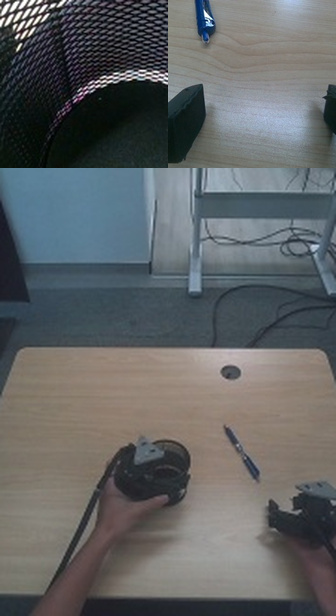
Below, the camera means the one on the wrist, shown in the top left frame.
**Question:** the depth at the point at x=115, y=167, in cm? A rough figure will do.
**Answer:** About 15 cm.

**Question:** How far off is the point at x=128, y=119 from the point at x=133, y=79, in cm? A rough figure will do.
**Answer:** They're about 2 cm apart.

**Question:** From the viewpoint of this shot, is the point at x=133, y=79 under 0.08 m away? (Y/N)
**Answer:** N

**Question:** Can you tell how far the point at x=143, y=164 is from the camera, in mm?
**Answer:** About 149 mm.

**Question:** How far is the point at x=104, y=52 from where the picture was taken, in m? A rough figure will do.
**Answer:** I'd say 0.16 m.

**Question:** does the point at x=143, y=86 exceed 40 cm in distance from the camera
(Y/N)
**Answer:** N

